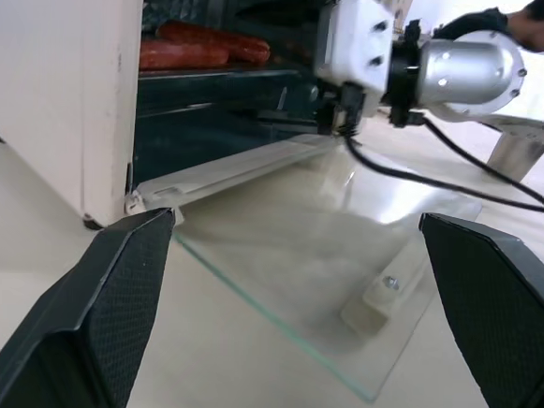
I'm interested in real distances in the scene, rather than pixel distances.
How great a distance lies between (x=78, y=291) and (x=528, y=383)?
3.06 inches

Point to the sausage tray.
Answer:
[220,72]

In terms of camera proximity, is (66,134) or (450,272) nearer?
(450,272)

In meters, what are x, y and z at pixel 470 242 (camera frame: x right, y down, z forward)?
(0.043, 0.008, 0.080)

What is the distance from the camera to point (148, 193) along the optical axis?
0.672 ft

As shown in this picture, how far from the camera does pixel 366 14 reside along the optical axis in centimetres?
20.6

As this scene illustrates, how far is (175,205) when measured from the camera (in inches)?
8.25

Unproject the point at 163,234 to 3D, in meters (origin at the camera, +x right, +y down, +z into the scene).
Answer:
(-0.027, 0.008, 0.092)

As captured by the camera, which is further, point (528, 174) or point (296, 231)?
point (528, 174)

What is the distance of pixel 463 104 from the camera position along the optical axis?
26.1cm

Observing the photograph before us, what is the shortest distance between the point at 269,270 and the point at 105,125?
12.7cm

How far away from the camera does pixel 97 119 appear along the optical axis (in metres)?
0.18

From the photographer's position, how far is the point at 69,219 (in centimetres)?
22.9

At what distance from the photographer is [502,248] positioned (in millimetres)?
72

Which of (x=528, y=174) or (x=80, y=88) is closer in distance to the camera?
(x=80, y=88)

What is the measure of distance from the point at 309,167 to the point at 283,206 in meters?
0.07

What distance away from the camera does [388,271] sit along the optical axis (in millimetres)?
255

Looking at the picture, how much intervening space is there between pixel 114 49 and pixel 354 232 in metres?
0.21
